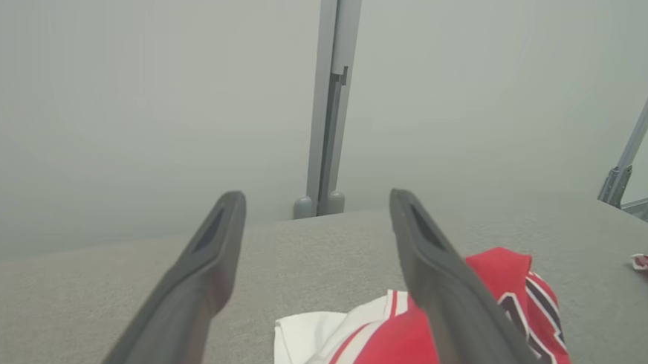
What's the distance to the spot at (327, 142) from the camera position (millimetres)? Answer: 724 millimetres.
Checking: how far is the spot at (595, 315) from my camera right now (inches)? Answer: 12.5 inches.
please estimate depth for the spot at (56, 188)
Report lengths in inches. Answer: 21.8 inches.
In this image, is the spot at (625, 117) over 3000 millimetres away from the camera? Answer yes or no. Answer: No.
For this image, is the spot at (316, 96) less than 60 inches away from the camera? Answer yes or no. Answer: Yes.
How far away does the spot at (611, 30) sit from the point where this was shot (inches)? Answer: 33.6 inches.
